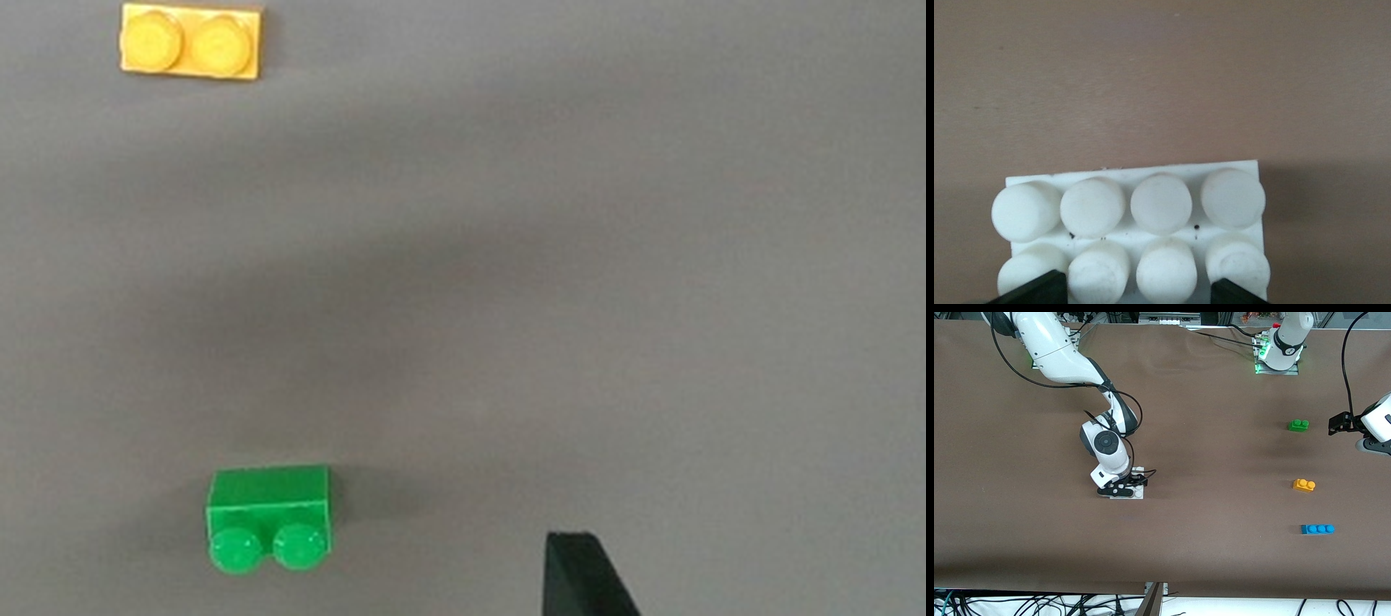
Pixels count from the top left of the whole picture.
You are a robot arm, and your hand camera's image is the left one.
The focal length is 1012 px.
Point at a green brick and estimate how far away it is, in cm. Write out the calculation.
Position in the image: (271, 518)
Edges: (206, 521), (330, 517)
Size in pixels = sqrt((330 - 206)^2 + (521 - 517)^2) = 124 px
Actual size ≈ 6.4 cm
Depth = focal length * actual size / size in pixels = 1012 * 6.4 / 124 = 52.2 cm
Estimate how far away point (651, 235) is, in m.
0.520
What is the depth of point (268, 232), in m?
0.519
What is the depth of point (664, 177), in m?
0.513
